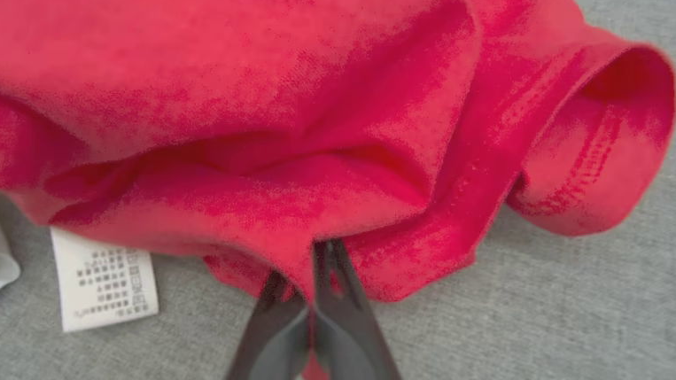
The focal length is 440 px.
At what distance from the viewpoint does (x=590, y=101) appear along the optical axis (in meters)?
0.116

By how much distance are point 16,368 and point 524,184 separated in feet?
0.505

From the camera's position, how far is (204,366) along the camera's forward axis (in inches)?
4.70

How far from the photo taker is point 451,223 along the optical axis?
0.116 meters

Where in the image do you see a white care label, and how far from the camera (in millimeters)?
(104, 289), 117 millimeters

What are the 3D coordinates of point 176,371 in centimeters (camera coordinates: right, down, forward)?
(-4.6, 5.2, 11.9)

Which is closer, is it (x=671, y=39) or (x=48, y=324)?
(x=48, y=324)

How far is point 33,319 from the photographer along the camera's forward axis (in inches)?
5.04

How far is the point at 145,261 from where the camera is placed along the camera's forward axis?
0.123 metres

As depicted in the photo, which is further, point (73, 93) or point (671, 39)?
point (671, 39)

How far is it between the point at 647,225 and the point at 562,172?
0.052 meters

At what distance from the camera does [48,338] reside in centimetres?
12.5

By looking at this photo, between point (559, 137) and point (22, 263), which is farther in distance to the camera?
point (22, 263)

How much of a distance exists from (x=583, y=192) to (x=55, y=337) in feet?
0.502

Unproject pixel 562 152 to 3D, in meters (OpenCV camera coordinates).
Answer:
(0.055, -0.009, 0.112)

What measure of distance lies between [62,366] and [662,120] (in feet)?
0.572

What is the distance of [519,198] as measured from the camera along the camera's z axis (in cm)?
11.3

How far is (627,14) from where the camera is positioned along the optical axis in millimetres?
198
